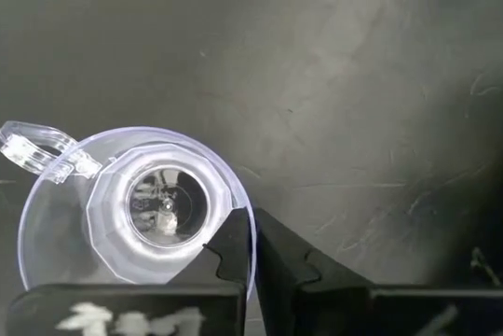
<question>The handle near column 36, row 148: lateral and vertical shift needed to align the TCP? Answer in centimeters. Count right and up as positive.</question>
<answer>-11.2, 0.8</answer>
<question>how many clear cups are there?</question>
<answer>just one</answer>
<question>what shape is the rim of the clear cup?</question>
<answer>round</answer>
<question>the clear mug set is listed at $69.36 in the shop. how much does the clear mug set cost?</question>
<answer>the clear mug set costs $69.36.</answer>
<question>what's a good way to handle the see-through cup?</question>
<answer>grip it gently and keep it level</answer>
